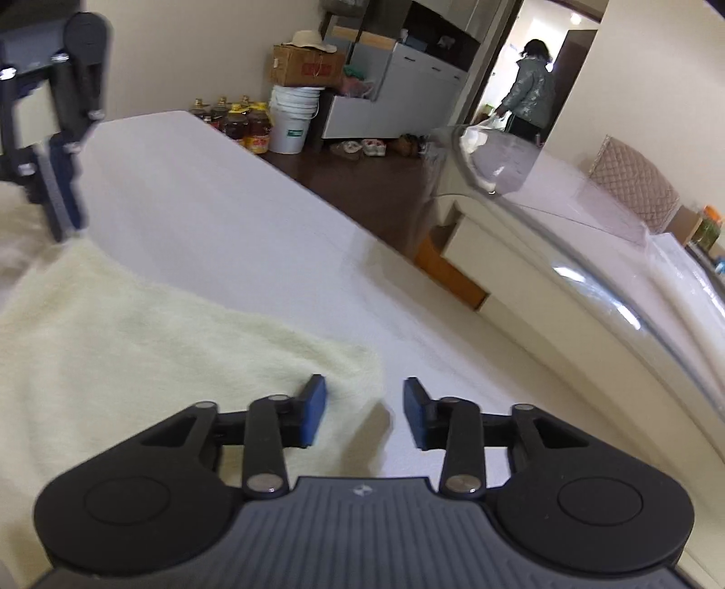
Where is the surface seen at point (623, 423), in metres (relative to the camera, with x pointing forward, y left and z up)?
(0.216, -0.222, -0.100)

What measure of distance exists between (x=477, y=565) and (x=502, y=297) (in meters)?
0.23

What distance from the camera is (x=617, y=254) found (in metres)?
0.26

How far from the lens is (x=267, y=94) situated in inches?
63.47

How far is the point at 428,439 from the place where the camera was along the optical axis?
0.10m

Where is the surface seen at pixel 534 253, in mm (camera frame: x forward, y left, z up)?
(207, -113, 36)

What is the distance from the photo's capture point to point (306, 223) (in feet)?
0.98

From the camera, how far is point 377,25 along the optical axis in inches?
63.64

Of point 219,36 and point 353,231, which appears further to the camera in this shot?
point 219,36

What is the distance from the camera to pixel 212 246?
0.780ft

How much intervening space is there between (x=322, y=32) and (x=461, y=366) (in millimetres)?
2192

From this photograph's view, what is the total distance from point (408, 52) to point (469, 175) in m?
2.19

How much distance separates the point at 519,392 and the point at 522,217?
0.13 metres

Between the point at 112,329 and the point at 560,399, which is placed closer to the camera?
the point at 112,329

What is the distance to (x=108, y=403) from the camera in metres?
0.13

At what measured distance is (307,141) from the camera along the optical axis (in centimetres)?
190.2

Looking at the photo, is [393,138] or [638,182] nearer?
[638,182]

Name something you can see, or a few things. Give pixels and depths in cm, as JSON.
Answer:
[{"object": "cardboard box", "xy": [307, 67], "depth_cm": 144.4}, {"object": "white bucket", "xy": [292, 118], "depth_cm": 162.2}]
